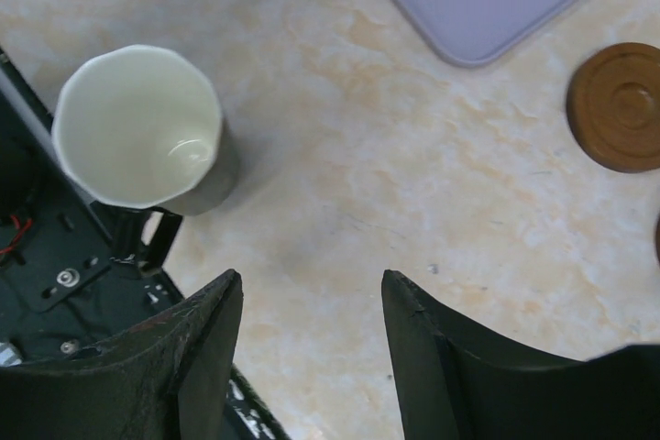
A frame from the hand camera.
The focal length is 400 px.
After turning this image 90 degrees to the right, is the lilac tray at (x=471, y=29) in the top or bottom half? Bottom
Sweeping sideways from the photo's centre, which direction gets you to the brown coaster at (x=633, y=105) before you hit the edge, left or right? Right
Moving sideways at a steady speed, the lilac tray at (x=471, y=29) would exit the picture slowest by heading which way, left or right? Left
